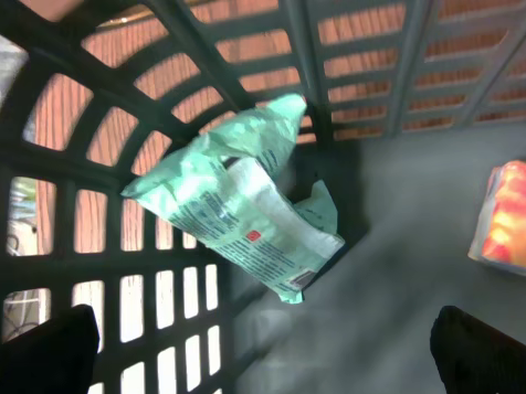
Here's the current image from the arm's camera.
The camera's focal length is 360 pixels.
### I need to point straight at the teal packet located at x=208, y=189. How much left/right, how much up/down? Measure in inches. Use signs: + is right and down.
[-0.8, -0.5]

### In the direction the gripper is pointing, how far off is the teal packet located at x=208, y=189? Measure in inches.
2.3

